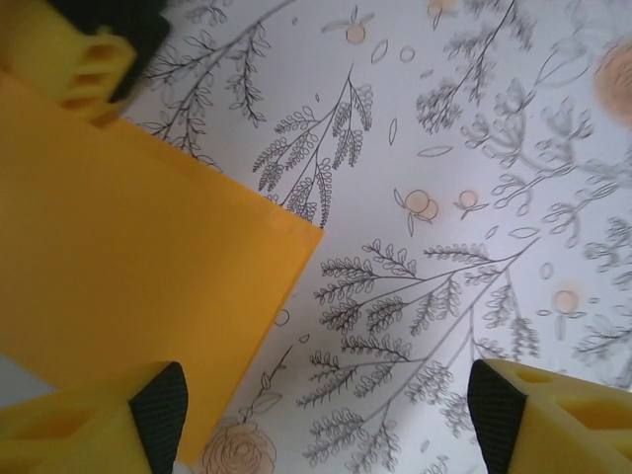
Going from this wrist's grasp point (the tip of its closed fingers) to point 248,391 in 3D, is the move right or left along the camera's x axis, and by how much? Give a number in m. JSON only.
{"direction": "left", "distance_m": 0.028}

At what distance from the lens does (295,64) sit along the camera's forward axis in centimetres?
15.6

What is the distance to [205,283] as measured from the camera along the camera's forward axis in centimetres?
14.6

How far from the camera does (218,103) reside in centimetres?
15.4

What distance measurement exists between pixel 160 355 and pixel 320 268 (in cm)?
6.8

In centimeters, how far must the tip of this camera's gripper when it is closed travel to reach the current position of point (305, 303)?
5.5

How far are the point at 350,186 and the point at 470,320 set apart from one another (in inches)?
2.75

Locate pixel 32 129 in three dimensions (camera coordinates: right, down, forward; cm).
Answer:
(-10.6, -4.0, 14.1)

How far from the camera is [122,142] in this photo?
0.486ft

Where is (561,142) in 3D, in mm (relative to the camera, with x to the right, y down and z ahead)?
(98, -39, 155)

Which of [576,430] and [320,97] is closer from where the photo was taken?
[576,430]

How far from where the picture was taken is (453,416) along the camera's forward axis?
0.14 meters

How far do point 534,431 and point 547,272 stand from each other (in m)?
0.10

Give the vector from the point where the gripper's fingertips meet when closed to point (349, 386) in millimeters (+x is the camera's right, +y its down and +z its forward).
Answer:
(9, 22, 51)

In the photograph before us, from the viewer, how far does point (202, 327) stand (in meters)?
0.14

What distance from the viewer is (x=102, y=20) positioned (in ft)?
0.30

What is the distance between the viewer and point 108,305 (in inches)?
5.64

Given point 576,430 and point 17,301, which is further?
point 17,301

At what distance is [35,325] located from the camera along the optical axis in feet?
0.47

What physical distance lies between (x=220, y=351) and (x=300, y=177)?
73mm

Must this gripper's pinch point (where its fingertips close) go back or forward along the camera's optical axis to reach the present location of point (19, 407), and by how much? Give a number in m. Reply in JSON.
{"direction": "back", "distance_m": 0.024}

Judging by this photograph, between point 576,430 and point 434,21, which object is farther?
point 434,21

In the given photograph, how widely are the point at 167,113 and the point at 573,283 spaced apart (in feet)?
0.57

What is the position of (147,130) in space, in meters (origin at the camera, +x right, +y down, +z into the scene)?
(-0.068, -0.042, 0.152)

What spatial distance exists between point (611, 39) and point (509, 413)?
0.549 ft
